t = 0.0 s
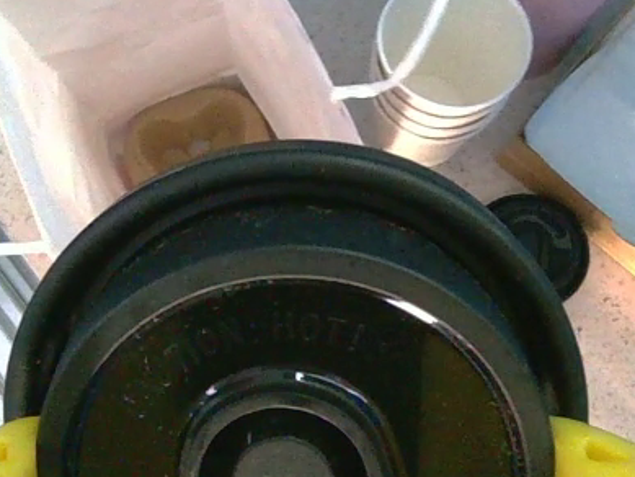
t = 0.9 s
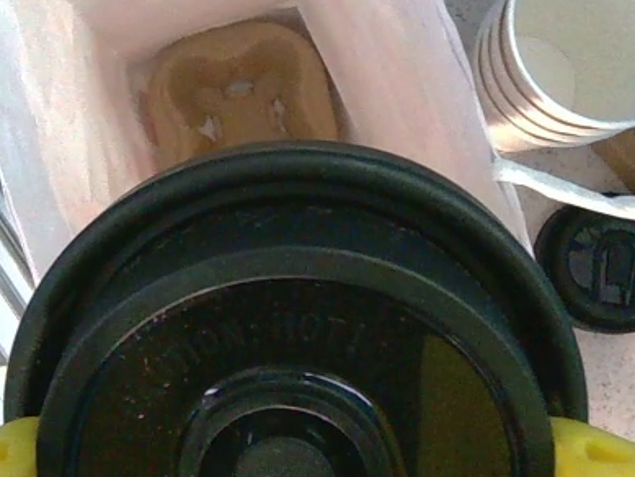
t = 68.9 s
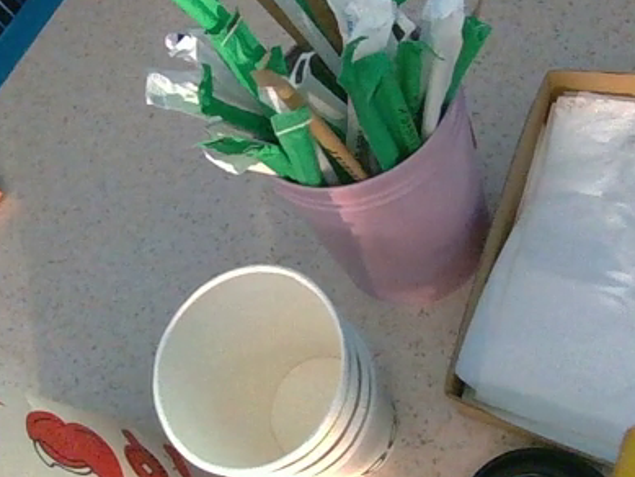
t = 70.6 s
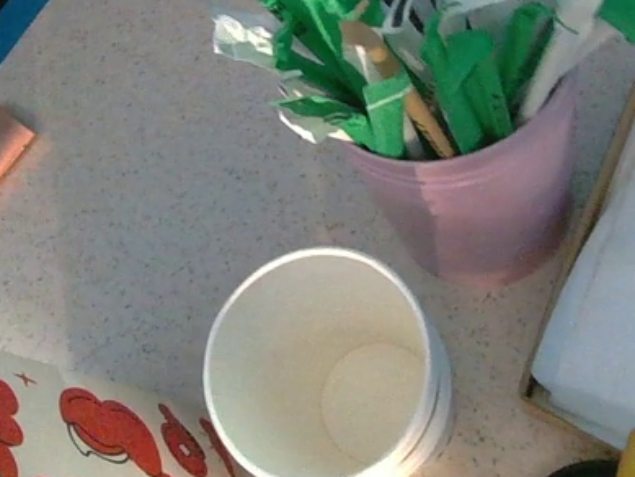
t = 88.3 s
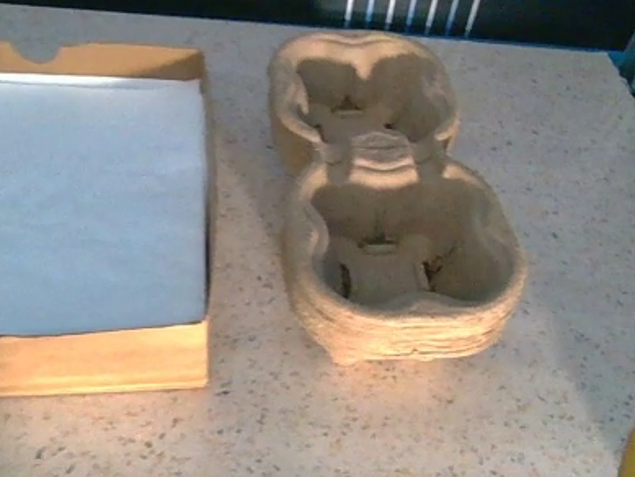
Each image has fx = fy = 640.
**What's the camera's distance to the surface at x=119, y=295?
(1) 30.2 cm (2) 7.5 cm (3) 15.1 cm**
(1)

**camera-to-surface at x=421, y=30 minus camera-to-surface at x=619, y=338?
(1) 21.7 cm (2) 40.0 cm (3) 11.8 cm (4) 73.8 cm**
(1)

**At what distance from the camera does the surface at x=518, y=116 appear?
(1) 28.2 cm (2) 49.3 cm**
(2)

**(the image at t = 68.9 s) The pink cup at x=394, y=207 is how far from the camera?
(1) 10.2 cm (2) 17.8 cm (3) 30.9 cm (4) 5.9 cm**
(3)

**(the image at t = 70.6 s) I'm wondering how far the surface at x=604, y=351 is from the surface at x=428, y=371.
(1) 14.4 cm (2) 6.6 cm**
(1)

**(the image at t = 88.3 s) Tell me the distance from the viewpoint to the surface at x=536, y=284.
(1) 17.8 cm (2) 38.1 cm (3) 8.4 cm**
(2)

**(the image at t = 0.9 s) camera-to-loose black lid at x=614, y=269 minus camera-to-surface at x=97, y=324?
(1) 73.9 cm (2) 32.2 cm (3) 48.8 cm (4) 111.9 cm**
(2)

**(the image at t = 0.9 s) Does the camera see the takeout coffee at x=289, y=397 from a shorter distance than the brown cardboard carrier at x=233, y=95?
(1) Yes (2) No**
(1)

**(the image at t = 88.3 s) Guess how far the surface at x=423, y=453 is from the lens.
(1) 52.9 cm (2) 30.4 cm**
(2)

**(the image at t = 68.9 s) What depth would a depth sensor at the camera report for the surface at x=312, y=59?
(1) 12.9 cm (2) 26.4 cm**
(2)

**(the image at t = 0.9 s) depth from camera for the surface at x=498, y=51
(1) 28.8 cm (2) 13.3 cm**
(1)

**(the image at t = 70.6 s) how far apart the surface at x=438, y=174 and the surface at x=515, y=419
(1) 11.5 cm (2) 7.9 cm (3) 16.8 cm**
(3)

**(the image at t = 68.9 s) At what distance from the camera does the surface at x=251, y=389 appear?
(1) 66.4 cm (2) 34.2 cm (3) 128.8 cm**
(2)

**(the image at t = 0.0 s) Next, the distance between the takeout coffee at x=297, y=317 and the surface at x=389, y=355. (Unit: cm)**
1.2 cm

